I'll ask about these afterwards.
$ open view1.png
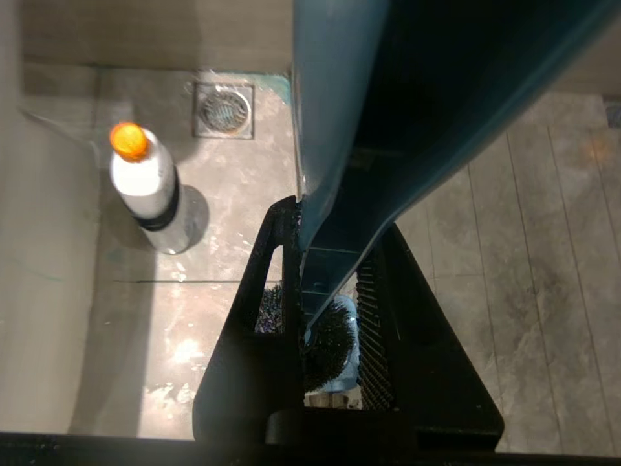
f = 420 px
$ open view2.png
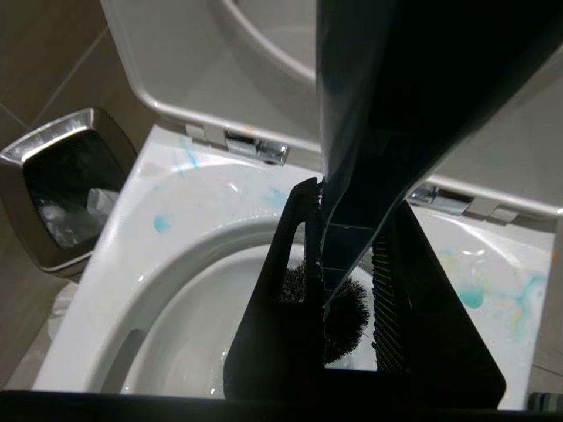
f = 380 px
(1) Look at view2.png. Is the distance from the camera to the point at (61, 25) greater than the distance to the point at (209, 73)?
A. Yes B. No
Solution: A. Yes
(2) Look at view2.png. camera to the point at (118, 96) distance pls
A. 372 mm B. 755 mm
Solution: B. 755 mm
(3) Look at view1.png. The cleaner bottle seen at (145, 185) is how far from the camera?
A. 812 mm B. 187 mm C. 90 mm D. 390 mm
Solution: D. 390 mm
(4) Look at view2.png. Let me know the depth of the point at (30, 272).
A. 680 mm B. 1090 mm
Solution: A. 680 mm
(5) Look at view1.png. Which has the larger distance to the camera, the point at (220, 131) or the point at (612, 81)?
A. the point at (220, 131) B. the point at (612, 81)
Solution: B. the point at (612, 81)
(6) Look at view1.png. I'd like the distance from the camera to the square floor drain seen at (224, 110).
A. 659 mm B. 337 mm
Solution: A. 659 mm
